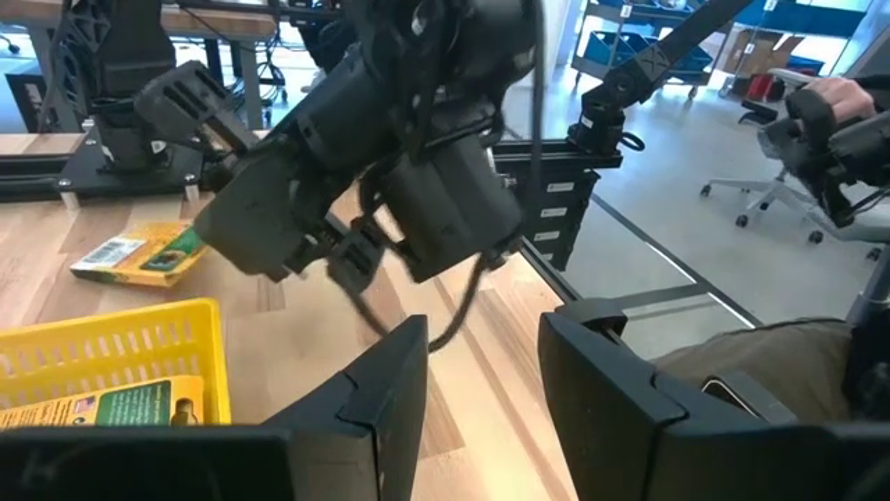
(1) Relative to the gripper, is the box at <146, 258> on the right or the left in this photo?
Solution: left
(2) State whether the fingertips appear to the right or left of the yellow basket at <91, 354> in the image.
Solution: right
(3) For the yellow basket at <91, 354> to reach the box at <146, 258>, which depth direction relative to the camera is needed: farther or closer?
Solution: farther
(4) In this photo, would you say the box at <146, 258> is down or up from the yellow basket at <91, 354>?
Solution: up
